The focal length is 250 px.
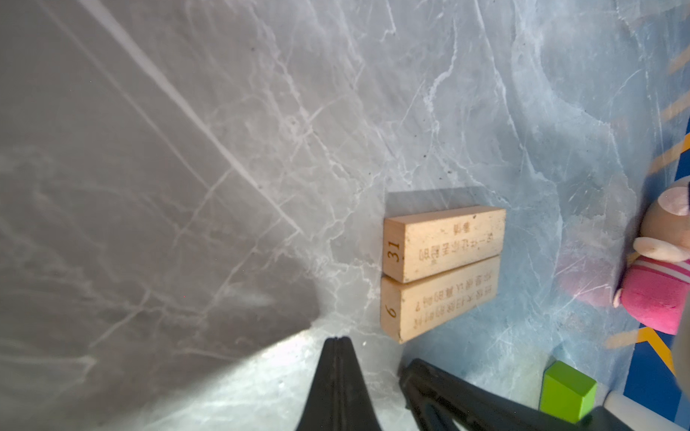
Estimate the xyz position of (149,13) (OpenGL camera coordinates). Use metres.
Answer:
(-0.052, 0.051, -0.064)

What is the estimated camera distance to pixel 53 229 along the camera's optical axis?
6.2 centimetres

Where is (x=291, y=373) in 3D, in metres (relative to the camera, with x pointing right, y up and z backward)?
(-0.023, -0.061, -0.106)

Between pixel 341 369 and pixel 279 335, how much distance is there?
34mm

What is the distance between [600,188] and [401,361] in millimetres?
260

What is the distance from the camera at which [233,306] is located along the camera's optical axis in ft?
0.292

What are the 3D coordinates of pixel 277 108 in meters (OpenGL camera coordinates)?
(-0.023, 0.034, -0.085)

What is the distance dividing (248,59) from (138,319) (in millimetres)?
82

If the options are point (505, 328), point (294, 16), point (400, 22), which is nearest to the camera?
point (294, 16)

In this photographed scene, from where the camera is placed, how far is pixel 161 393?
8.2 cm

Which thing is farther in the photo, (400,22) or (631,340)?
(631,340)

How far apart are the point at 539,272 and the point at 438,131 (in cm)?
16.3

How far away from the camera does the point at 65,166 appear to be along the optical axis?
0.201 feet

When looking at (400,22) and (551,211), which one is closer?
(400,22)

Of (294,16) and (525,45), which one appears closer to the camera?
(294,16)

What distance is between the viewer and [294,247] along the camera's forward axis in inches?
3.81

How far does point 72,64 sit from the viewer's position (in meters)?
0.059

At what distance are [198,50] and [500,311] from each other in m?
0.224

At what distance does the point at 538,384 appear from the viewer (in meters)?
0.247

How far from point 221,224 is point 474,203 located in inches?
5.34

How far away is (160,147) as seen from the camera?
70 mm

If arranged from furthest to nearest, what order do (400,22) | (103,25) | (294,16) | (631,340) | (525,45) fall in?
(631,340)
(525,45)
(400,22)
(294,16)
(103,25)

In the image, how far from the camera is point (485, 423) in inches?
4.31
